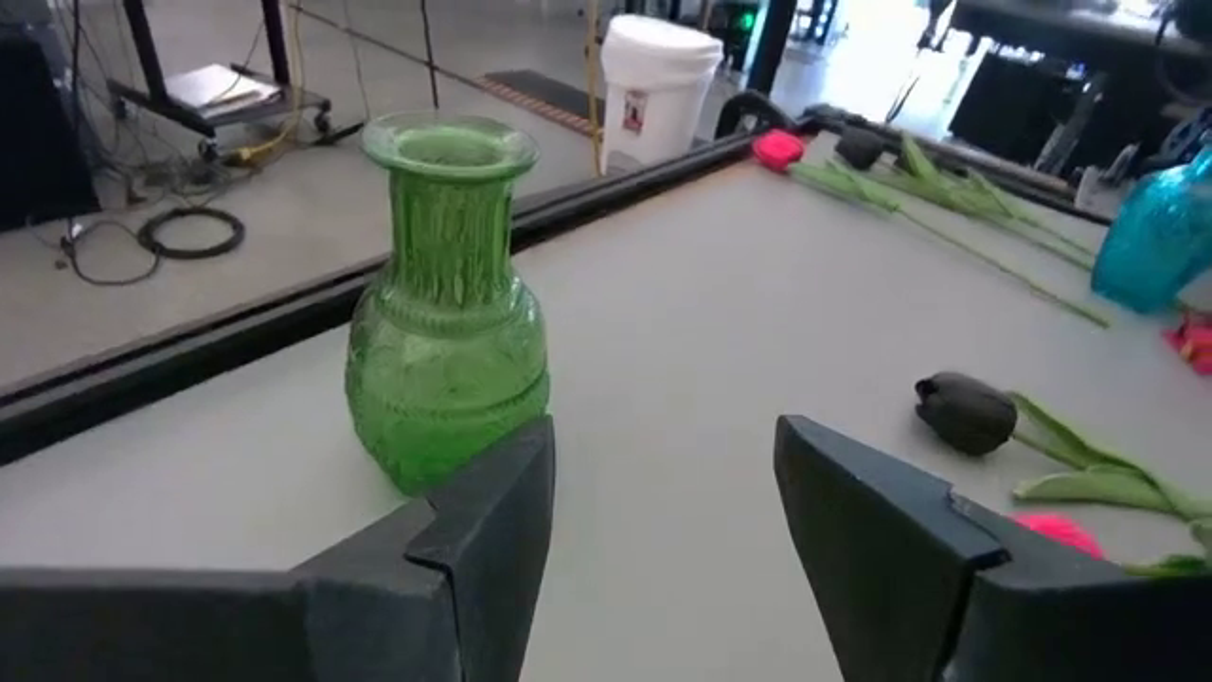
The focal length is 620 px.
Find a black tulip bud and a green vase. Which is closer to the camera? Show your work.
Black tulip bud: at (970, 413), depth ≈ 29.6 cm
Green vase: at (447, 387), depth ≈ 19.5 cm
Compare the depths: 19.5 < 29.6
Closer: green vase
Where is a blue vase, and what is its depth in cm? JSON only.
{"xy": [1156, 256], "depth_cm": 44.5}
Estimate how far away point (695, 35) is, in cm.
243.7
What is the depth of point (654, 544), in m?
0.238
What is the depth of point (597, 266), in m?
0.400
